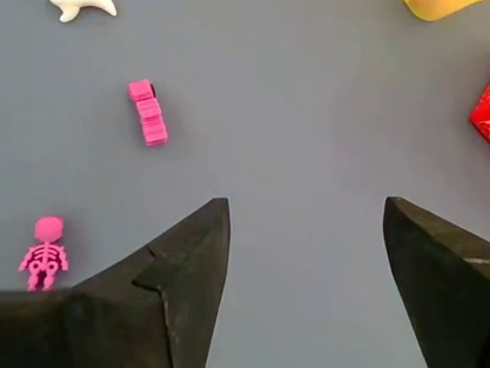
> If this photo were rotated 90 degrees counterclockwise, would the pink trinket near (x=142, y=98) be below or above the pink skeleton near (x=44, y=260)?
Above
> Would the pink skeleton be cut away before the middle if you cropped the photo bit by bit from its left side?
Yes
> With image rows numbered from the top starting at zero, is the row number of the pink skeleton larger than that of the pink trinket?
Yes
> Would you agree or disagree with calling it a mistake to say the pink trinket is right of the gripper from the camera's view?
Agree
